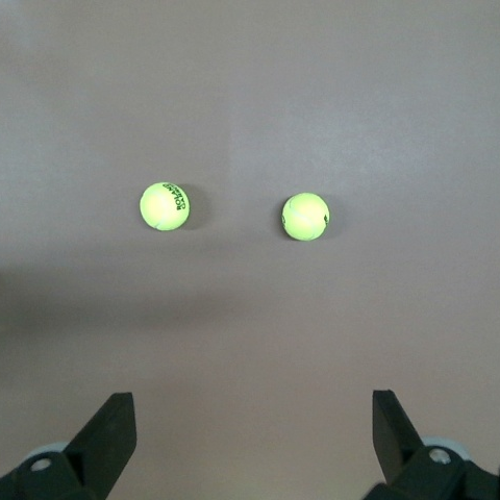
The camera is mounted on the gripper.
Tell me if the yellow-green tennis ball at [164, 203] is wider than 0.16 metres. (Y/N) N
